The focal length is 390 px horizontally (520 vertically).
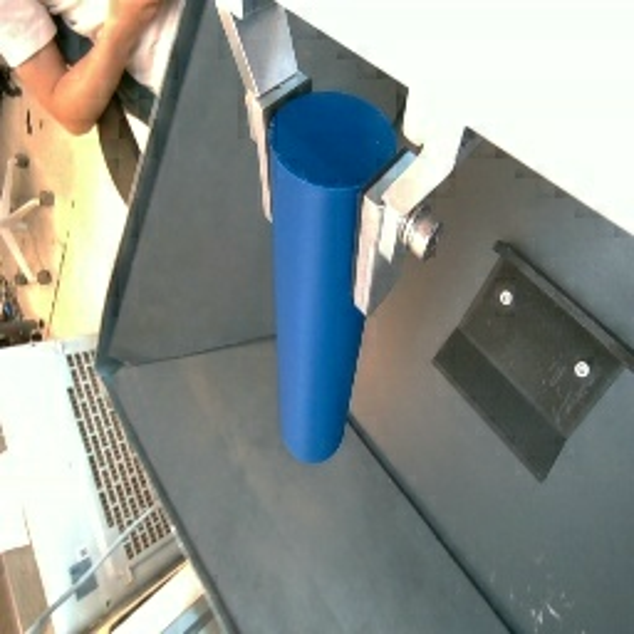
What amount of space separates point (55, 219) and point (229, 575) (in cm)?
255.6

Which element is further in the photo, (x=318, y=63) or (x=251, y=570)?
(x=251, y=570)

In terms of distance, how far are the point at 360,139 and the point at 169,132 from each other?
1.128 feet

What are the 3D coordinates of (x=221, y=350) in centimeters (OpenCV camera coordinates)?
(-11.7, 3.3, 51.1)

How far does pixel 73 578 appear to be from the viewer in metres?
0.74

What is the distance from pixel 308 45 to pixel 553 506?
402 millimetres

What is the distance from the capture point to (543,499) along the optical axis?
36.1 centimetres

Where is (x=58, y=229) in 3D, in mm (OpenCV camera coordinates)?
(-1558, -408, 2370)

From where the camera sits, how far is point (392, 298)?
0.43 m

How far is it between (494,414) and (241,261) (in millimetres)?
297

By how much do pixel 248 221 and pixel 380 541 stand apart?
30.2 centimetres

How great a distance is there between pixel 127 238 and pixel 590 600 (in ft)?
1.80

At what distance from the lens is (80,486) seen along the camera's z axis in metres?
0.82

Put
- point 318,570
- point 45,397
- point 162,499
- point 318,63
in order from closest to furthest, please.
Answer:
point 318,63
point 318,570
point 162,499
point 45,397

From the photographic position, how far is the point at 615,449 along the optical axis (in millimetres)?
328

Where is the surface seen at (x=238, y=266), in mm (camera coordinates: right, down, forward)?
(-85, -46, 464)

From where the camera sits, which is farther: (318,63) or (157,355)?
(157,355)

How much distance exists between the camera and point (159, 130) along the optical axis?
0.41 meters

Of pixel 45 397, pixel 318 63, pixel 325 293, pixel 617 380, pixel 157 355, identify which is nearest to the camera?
pixel 325 293

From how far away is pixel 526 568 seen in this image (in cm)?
37.3

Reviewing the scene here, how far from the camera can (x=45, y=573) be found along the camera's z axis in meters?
0.72

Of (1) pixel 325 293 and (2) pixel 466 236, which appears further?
(2) pixel 466 236

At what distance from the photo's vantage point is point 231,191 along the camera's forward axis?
0.43 metres
